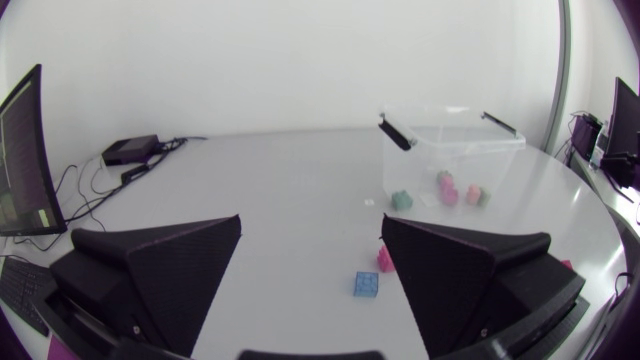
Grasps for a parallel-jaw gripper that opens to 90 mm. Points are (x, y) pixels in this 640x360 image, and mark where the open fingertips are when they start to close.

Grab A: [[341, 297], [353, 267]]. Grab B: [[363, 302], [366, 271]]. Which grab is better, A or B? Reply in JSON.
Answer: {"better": "B", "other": "slips"}

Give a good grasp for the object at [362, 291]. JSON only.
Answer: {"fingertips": [[346, 284], [385, 287]]}

